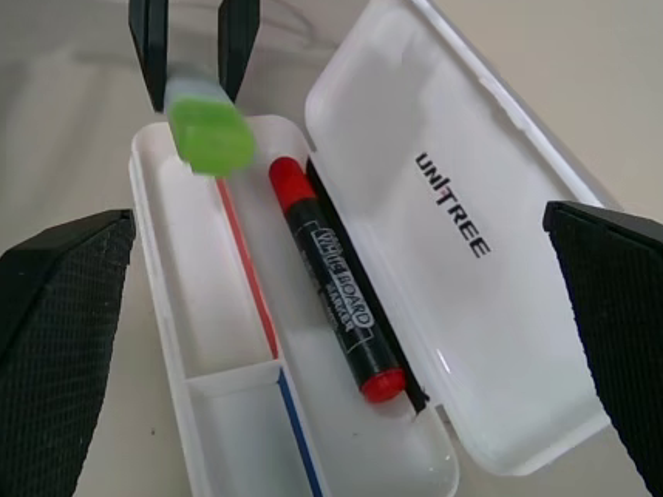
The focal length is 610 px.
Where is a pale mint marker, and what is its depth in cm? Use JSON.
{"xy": [212, 133], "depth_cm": 22.2}
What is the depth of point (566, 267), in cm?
9.6
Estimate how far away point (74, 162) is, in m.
0.302
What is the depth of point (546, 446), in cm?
19.0
